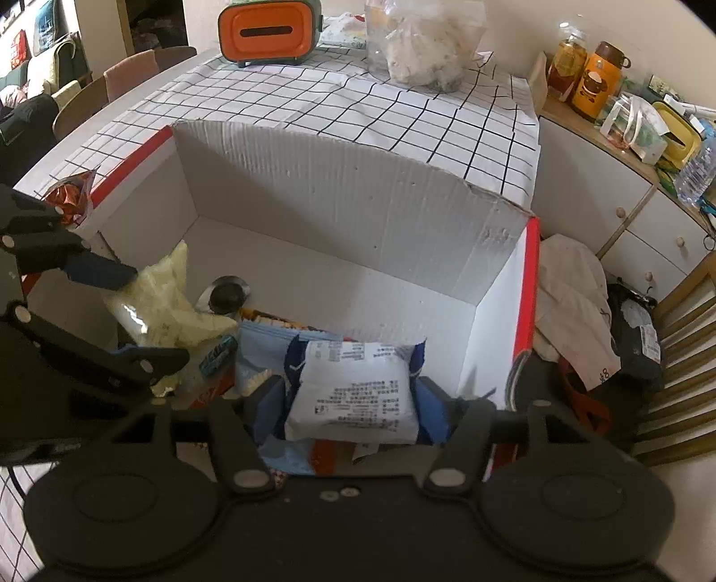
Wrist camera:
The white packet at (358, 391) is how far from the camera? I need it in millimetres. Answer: 128 mm.
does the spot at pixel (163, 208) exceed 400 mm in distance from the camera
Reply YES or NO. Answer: NO.
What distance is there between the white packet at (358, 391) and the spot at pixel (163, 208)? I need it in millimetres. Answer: 228 mm.
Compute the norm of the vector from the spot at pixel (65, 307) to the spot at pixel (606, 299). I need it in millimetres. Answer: 896 mm.
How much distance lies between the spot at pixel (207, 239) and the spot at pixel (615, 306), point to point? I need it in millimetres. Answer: 819 mm.
